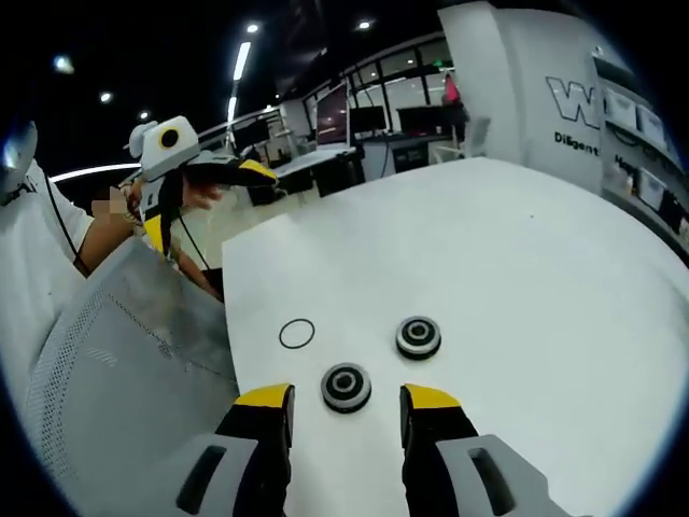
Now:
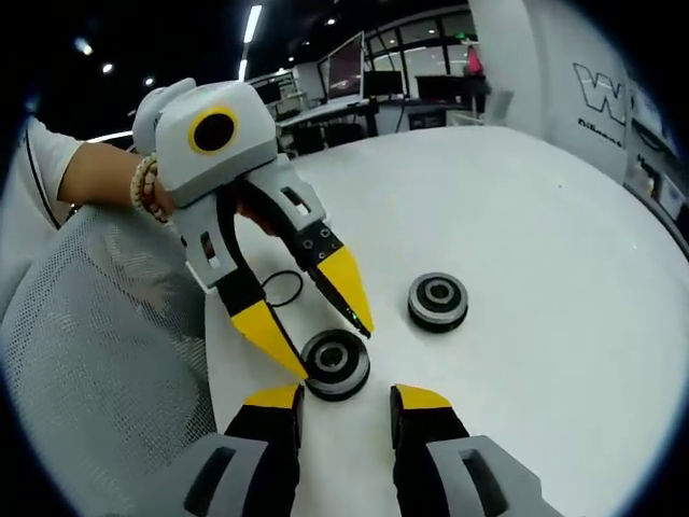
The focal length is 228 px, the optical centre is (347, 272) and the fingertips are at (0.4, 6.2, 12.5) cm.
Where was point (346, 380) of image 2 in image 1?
[355, 397]
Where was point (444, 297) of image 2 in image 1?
[421, 335]
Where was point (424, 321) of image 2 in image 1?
[408, 352]
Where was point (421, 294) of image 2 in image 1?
[405, 333]
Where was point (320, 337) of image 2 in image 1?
[335, 369]
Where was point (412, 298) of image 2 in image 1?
[399, 336]
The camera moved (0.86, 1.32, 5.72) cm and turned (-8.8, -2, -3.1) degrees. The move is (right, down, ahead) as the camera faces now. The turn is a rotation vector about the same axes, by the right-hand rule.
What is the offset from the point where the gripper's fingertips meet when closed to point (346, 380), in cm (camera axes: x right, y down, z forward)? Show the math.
Same point in image 1: (355, 397)
Lens distortion: too large to triangulate
Depth by eye ≈ 11.5 cm
Right of the camera ≈ -0.1 cm
Down from the camera ≈ 5.9 cm
Offset = (right, down, depth) - fingertips = (-0.1, 5.9, 11.5) - (0.4, 6.2, 12.5) = (-0.5, -0.3, -1.0) cm
Between the fingers? yes
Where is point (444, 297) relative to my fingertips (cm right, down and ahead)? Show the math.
Same point in image 1: (421, 335)
Lens distortion: small
Without the rotation = (421, 335) rotated by (8.8, 2, 3.1) degrees = (425, 303)
Disparity in x = 425 - 444 = -19 px
Pixels from centre = 425 - 347 = 78 px
Depth = (focal length × move right - pixels from centre × move ahead) / disparity = (228 × 0.86 - 78 × 5.72) / (-19) = (196.08 - 446.16) / (-19) = -250.08 / (-19) = 13.2 cm
Right of the camera ≈ 6.0 cm
Down from the camera ≈ 1.6 cm
Offset = (right, down, depth) - fingertips = (6.0, 1.6, 13.2) - (0.4, 6.2, 12.5) = (5.6, -4.6, 0.7) cm
Between the fingers? no
